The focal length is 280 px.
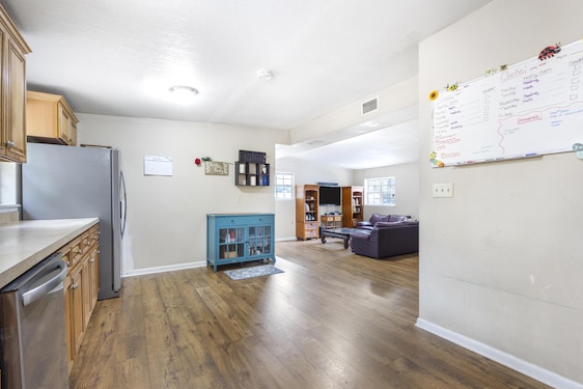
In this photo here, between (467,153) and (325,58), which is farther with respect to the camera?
(325,58)

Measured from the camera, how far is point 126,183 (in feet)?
13.5

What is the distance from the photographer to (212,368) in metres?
1.88

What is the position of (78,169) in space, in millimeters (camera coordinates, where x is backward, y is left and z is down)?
(-2986, 2263, -264)

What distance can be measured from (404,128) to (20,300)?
547 centimetres

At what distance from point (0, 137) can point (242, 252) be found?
127 inches

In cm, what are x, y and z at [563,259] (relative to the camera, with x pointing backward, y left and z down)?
(-158, -159, 38)

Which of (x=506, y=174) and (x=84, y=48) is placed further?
(x=84, y=48)

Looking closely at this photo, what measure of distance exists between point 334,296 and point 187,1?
3.05 m

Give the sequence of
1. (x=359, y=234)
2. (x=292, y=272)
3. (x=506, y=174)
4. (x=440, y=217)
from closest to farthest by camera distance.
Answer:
1. (x=506, y=174)
2. (x=440, y=217)
3. (x=292, y=272)
4. (x=359, y=234)

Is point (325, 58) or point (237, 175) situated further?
point (237, 175)

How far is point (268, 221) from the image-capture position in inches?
186

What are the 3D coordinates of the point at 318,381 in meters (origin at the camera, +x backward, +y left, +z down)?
(-1.73, -0.18, 1.18)

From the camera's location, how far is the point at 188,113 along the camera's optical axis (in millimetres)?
4106

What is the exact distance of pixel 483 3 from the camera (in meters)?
1.87

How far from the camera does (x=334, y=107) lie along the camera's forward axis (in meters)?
3.92

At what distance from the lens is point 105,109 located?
12.6ft

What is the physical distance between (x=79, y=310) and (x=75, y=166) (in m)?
1.65

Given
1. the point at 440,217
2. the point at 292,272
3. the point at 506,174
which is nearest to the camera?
the point at 506,174

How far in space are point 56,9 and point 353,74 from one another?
2.41m

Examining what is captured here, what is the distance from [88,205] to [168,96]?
1538mm

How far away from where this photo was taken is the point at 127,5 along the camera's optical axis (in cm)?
184

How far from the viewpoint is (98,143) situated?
13.2ft
